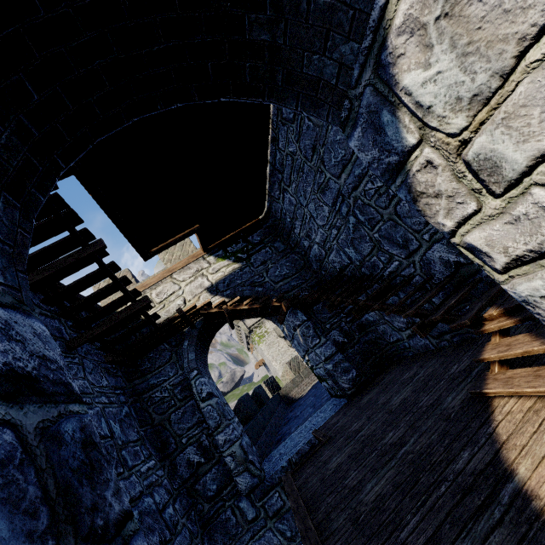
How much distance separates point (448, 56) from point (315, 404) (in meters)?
11.0

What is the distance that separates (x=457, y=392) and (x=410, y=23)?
12.9ft

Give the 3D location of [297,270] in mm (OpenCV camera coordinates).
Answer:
(788, -67, 8547)

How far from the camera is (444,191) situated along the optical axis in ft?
6.77

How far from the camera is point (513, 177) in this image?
5.45ft

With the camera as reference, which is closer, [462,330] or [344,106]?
[344,106]

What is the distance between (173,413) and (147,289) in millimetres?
3456

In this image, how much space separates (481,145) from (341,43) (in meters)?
1.27

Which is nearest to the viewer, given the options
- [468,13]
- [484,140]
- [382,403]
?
[468,13]

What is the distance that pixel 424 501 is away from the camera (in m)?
2.33

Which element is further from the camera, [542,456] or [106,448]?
[106,448]

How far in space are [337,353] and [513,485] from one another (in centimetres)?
548

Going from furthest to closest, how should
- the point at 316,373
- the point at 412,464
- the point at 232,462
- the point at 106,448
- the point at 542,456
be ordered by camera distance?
the point at 316,373, the point at 232,462, the point at 106,448, the point at 412,464, the point at 542,456

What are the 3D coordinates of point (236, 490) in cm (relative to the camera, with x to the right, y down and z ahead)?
(-82, 493, 618)

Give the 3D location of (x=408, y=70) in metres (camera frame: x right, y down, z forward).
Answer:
(0.90, -1.35, 1.81)

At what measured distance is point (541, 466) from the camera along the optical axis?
1.87m

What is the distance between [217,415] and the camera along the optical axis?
21.5ft

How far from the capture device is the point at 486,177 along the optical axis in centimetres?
178

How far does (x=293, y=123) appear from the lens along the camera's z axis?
5574 millimetres

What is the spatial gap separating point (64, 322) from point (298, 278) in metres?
5.94

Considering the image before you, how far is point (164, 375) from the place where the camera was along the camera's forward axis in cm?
709

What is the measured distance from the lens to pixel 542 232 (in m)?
1.70

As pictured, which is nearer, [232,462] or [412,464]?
[412,464]
